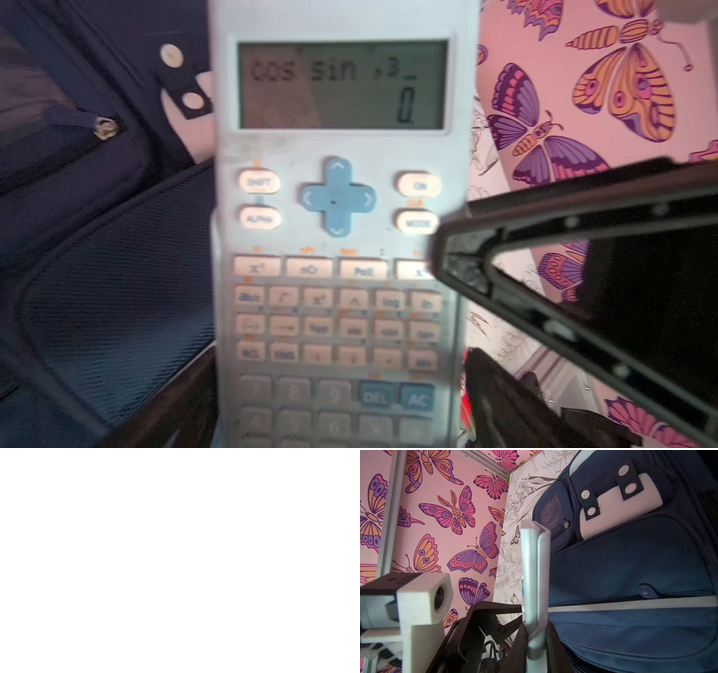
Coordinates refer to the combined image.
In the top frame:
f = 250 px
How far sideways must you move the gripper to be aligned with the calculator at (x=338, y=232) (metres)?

left 0.003 m

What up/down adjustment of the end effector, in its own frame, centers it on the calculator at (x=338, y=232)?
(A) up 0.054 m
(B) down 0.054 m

A

